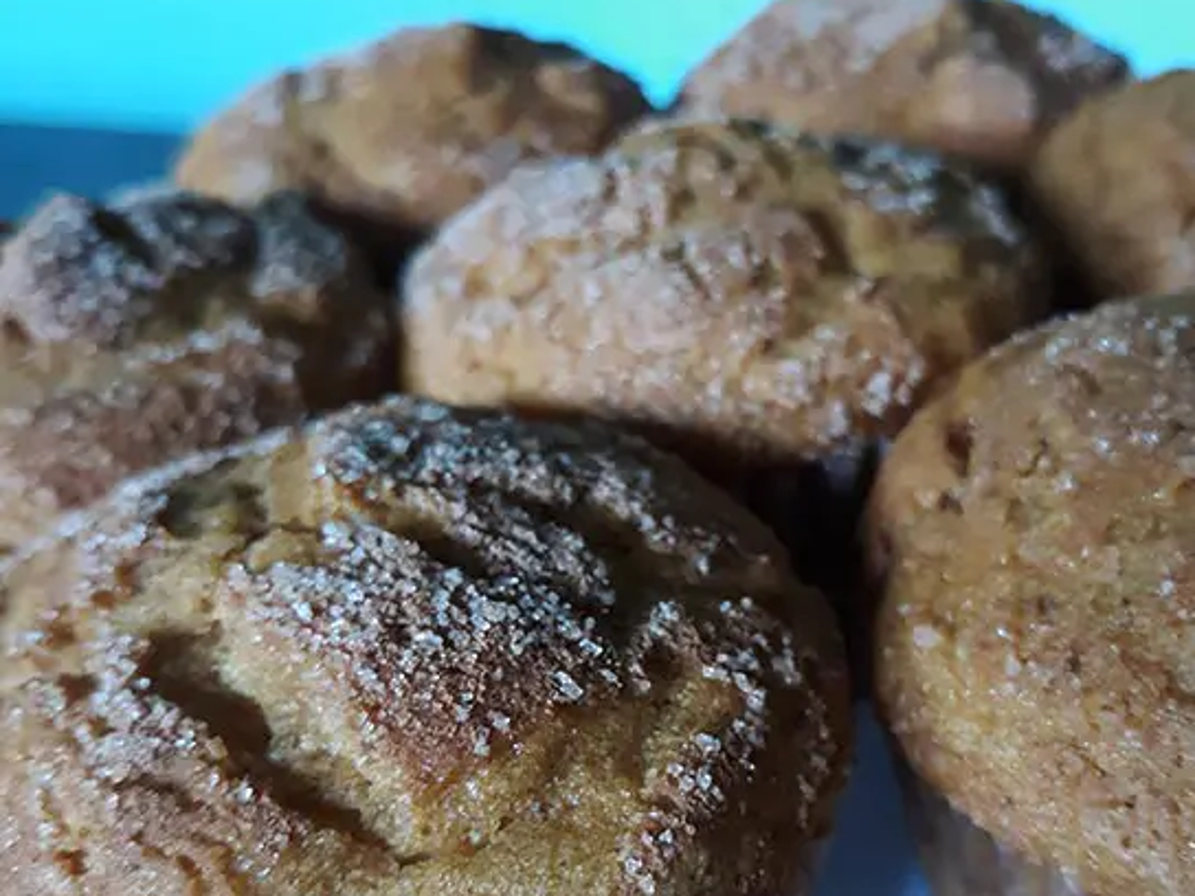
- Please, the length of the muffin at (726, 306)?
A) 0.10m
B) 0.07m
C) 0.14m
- B
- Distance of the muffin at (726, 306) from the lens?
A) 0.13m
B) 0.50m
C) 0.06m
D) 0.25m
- D
